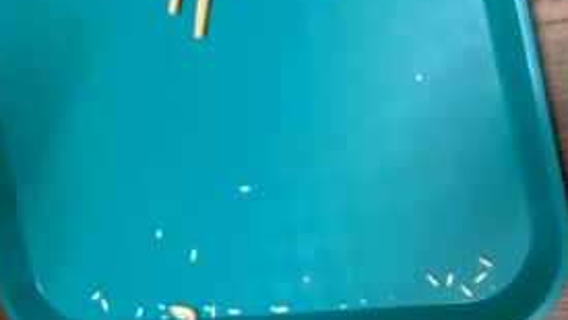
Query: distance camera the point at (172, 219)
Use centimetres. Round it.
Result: 34
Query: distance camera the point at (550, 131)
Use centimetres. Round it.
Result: 25
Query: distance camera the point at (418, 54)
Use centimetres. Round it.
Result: 28
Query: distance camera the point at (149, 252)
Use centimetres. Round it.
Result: 35
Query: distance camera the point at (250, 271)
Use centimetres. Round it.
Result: 33
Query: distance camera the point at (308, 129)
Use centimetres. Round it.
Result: 30
